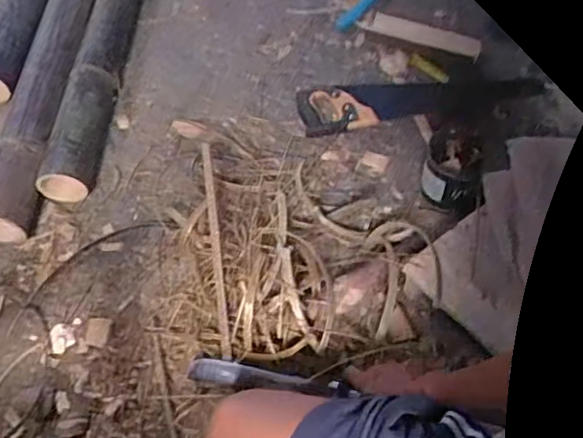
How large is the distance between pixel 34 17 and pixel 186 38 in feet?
0.986

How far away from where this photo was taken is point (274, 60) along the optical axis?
4.092 feet

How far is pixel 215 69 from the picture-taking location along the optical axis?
1196mm

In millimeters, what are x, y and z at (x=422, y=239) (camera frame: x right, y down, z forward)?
(215, 33, 979)

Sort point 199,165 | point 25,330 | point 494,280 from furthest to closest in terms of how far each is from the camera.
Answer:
point 199,165
point 25,330
point 494,280

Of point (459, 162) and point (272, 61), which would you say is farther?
point (272, 61)

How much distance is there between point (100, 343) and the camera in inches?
37.17

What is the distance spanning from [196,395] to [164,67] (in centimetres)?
65.1

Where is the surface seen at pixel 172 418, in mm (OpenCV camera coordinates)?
(-173, 291, 868)

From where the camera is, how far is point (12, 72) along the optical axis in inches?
45.61

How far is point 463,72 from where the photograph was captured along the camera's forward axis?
106.3 centimetres

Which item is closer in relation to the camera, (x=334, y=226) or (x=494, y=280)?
(x=494, y=280)

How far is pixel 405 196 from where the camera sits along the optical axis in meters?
1.040

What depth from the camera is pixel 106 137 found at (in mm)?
1122

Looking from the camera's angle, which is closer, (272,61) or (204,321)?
(204,321)

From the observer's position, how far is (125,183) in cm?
109.1

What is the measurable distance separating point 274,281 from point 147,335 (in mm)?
224

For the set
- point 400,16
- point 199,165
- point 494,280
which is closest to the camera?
point 494,280

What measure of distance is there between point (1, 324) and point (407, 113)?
0.783m

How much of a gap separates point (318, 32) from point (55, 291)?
2.404 ft

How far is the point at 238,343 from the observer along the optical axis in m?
0.903

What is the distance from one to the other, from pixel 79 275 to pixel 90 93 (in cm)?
35.1

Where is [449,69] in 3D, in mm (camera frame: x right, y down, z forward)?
(288, -271, 1082)
